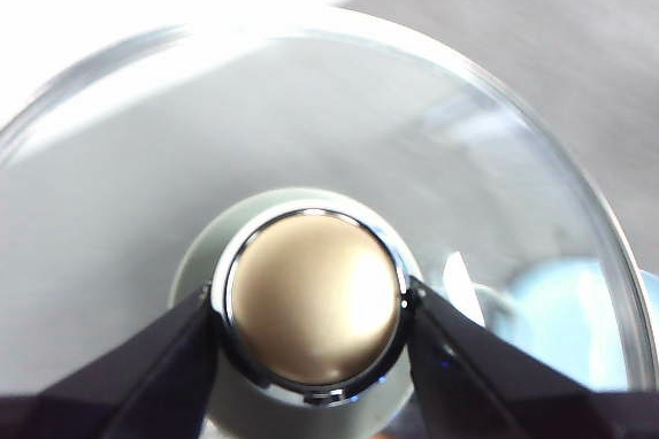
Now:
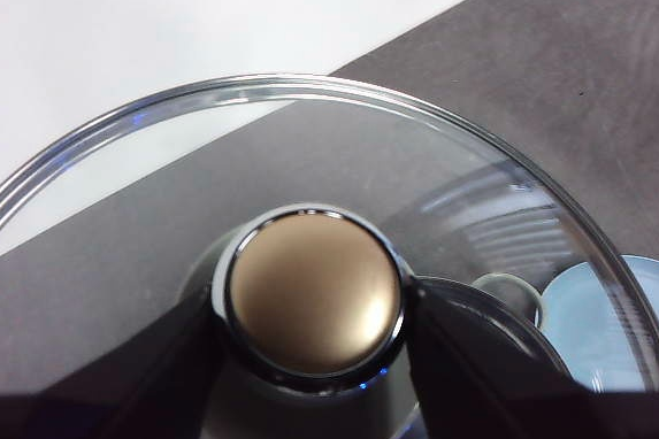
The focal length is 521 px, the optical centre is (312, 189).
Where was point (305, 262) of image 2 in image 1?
moved
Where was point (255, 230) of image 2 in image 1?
moved
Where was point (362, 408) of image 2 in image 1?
moved
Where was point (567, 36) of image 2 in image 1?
[546, 10]
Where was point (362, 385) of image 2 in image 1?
on the gripper
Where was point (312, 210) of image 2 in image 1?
moved
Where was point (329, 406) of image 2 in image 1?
moved
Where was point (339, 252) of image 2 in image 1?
moved
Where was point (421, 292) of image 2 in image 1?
on the gripper
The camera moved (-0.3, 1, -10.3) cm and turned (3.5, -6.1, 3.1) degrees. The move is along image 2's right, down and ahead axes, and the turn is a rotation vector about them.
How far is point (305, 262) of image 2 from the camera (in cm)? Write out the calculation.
In image 1: it moved, so can't triangulate
Estimated depth ≈ 10.9 cm
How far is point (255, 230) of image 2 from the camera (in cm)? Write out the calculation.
In image 1: it moved, so can't triangulate
Estimated depth ≈ 11.3 cm
